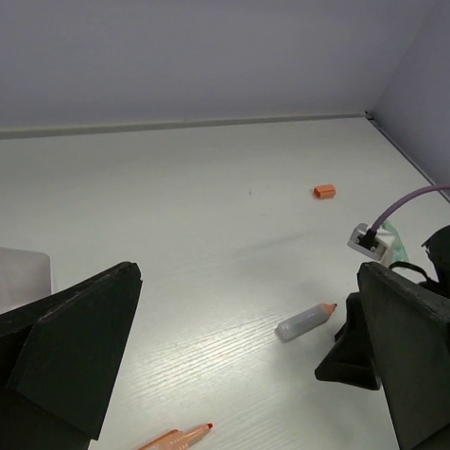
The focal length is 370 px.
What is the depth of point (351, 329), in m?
0.380
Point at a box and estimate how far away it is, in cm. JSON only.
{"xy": [21, 276], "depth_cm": 39.6}
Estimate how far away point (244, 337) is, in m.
0.471
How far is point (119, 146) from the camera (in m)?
0.628
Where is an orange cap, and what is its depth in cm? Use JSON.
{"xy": [324, 191], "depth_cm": 69.3}
